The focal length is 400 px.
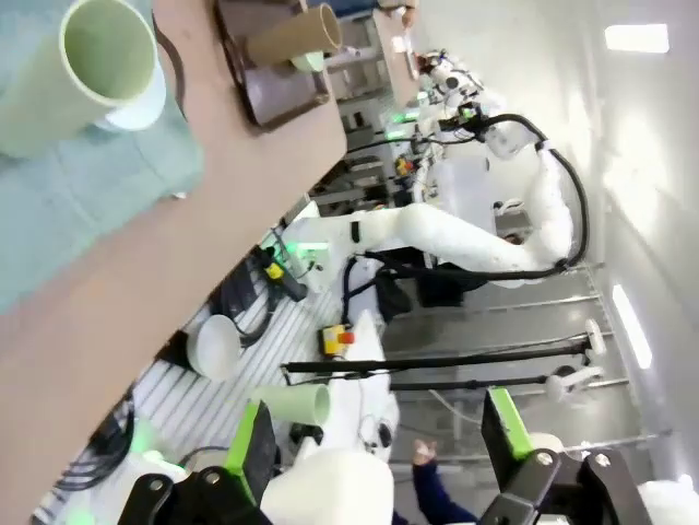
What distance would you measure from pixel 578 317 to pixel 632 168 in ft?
5.403

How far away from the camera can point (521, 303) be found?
4.103 metres

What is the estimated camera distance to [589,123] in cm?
375.1

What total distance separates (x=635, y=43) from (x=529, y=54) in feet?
5.172

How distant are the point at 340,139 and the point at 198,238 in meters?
0.676

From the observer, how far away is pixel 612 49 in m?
2.748

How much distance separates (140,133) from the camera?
40.6 cm

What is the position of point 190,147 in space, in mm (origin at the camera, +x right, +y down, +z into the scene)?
(-202, -156, 467)

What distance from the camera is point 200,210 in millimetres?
519

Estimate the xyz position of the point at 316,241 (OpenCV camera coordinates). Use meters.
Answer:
(-0.085, -0.072, 1.050)

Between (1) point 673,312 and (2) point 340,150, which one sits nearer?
(2) point 340,150

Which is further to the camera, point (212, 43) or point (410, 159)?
point (410, 159)

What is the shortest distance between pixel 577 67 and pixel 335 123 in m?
4.068

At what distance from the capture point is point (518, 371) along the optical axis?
337.5 centimetres

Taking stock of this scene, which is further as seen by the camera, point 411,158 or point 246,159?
point 411,158

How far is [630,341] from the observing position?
10.036 ft

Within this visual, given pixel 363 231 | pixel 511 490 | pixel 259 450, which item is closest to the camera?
pixel 511 490

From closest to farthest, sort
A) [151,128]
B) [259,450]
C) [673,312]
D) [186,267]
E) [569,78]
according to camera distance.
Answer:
1. [259,450]
2. [151,128]
3. [186,267]
4. [673,312]
5. [569,78]

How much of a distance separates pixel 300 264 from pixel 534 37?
4.231 meters

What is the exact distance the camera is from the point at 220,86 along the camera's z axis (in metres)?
0.570

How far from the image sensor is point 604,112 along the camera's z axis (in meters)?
3.208

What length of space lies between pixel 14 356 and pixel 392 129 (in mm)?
2376

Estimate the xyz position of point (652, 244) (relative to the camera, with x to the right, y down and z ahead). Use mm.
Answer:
(2652, -209, 2737)
